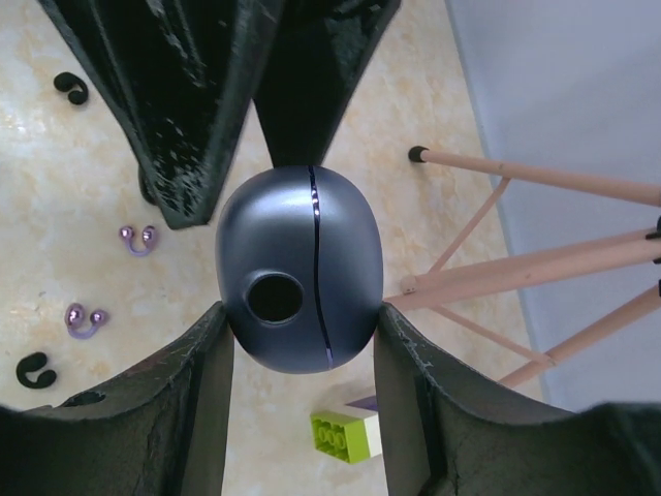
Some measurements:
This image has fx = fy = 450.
Prompt: Pick the nearer of point 498,56 and point 10,447. Reply in plain English.
Response: Point 10,447, by the look of it.

Prompt: Determine whether point 114,274 or point 135,49 is closer to the camera. Reply in plain English.
Response: Point 135,49.

Prompt: Compute the norm of the vector from point 382,200 to point 494,33. Reply in plain English.
Response: They're about 30.1 centimetres apart.

Prompt: how much farther is point 382,200 compared to point 22,196
Reply in plain English.
Response: Just about 17.4 centimetres.

Prompt: depth of point 494,33
Reply in plain English.
Response: The depth is 60.3 centimetres.

